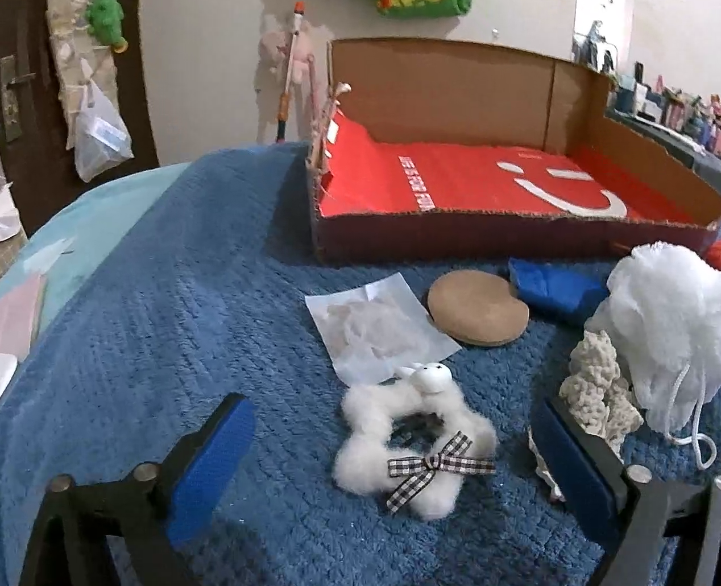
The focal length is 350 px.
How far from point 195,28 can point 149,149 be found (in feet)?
1.81

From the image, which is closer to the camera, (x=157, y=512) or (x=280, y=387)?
(x=157, y=512)

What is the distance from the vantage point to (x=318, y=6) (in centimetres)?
92.8

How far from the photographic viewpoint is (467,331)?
163 mm

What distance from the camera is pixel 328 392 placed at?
0.478 feet

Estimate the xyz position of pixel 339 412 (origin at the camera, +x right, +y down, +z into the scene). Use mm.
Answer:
(-9, 49, 138)

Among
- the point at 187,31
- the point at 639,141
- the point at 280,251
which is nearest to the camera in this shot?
the point at 280,251

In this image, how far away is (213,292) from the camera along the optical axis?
0.20 meters

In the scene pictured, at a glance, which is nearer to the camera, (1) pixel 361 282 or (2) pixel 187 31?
(1) pixel 361 282

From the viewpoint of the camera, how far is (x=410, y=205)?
0.888ft

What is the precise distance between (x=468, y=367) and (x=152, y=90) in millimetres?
1624

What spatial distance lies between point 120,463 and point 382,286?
16.2cm

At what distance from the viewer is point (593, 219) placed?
182 millimetres

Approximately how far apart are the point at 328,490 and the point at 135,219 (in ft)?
1.08

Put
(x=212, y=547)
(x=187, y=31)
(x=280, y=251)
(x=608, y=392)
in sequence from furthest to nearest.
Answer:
(x=187, y=31) → (x=280, y=251) → (x=608, y=392) → (x=212, y=547)

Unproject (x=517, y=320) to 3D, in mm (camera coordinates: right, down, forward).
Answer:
(80, 14, 166)

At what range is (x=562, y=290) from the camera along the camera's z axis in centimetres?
17.3

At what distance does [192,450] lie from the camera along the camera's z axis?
0.249 feet

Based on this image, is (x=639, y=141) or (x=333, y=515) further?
(x=639, y=141)

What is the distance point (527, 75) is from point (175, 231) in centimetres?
42.9

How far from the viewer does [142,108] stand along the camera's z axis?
43.94 inches

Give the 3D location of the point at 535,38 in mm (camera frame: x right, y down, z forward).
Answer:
(630, -968, 942)

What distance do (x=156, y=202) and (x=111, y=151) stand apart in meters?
0.83
